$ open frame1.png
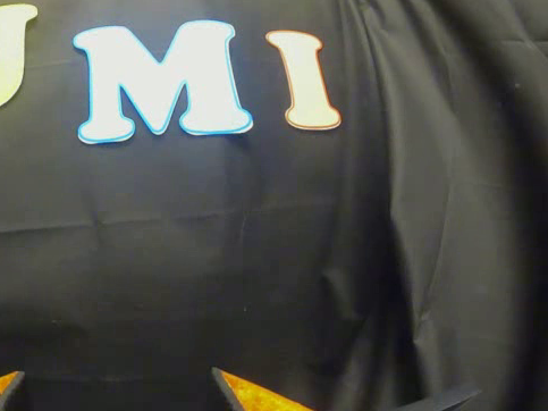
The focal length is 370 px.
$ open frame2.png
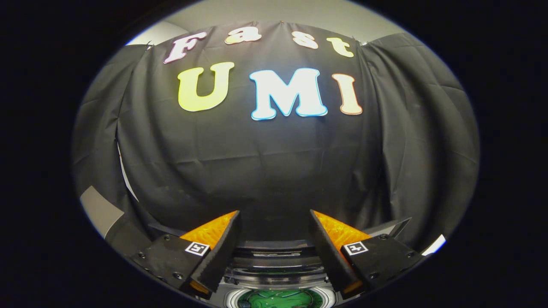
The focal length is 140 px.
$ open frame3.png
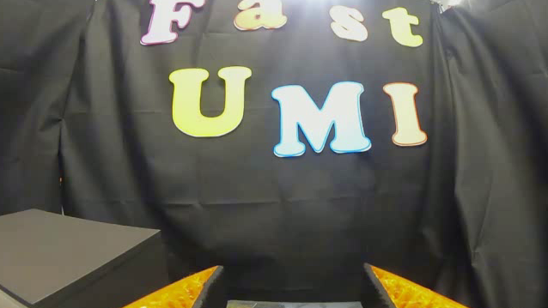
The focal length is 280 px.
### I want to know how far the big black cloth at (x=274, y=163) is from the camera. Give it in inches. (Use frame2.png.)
26.6

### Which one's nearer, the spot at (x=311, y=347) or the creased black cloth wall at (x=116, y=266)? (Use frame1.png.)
creased black cloth wall at (x=116, y=266)

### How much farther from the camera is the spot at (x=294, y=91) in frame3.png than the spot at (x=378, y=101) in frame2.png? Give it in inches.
18.0

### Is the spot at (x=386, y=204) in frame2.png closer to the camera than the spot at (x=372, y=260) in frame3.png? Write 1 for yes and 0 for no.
1

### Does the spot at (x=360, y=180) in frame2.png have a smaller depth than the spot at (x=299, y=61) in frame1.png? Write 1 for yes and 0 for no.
1

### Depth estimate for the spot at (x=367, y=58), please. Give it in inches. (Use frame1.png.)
37.9

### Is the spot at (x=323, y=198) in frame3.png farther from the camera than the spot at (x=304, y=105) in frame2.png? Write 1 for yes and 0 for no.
1

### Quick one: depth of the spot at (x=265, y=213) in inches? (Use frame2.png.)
29.0

